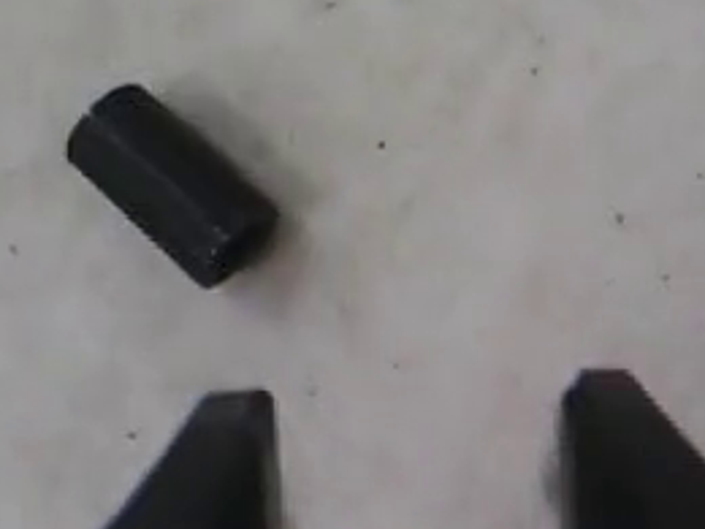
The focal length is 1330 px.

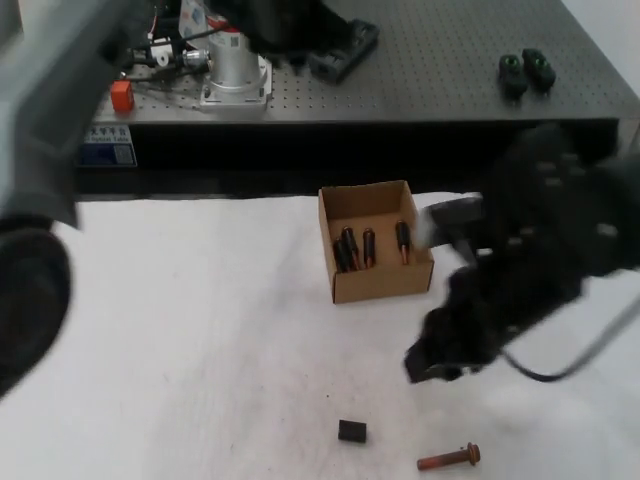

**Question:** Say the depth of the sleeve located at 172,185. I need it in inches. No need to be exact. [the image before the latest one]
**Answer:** 9 inches

